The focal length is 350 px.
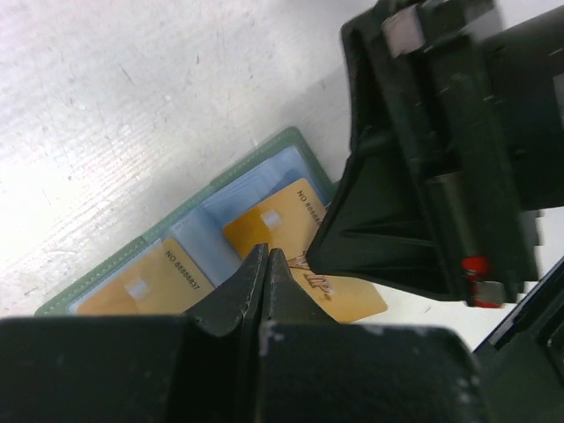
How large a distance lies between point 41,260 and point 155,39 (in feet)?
0.39

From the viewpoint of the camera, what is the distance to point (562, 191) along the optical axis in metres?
0.09

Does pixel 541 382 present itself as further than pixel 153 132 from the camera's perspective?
Yes

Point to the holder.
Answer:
(264,159)

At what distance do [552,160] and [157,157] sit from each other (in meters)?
0.16

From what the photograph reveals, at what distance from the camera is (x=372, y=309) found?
186mm

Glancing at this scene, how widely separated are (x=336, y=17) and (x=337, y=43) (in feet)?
0.05

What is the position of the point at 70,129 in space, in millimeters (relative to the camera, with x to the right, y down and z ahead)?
(-98, -40, 161)

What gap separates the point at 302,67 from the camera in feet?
0.65

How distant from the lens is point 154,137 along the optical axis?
0.570 ft

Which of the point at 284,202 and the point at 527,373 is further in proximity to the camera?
the point at 527,373

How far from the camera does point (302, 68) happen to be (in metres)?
0.20

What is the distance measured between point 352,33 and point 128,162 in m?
0.12

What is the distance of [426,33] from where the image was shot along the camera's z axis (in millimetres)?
79

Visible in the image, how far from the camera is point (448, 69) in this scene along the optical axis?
0.08 meters

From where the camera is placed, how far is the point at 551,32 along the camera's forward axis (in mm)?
85

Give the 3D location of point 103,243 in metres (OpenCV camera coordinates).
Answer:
(-0.087, 0.014, 0.169)

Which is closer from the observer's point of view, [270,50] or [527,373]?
[270,50]
